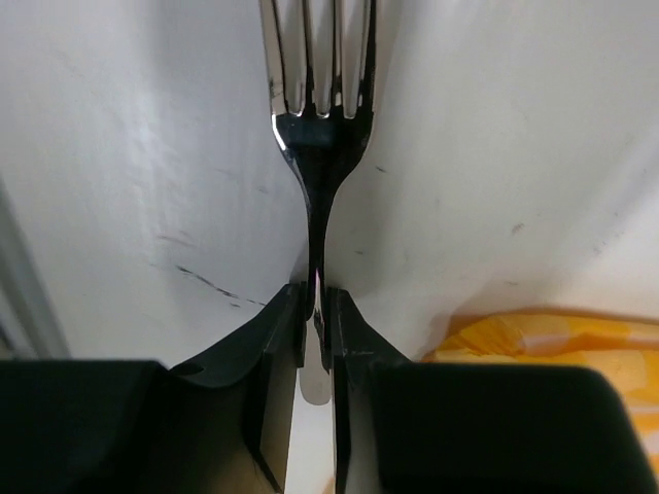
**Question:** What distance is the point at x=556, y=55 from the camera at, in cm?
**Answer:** About 9.5 cm

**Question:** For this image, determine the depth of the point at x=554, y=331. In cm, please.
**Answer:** About 14.4 cm

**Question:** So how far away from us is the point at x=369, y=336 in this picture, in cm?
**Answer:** About 9.7 cm

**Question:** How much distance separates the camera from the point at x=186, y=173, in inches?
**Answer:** About 4.7 in

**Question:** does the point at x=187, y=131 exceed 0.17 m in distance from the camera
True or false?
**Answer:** False

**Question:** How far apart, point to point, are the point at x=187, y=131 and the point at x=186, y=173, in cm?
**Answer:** About 1.4 cm

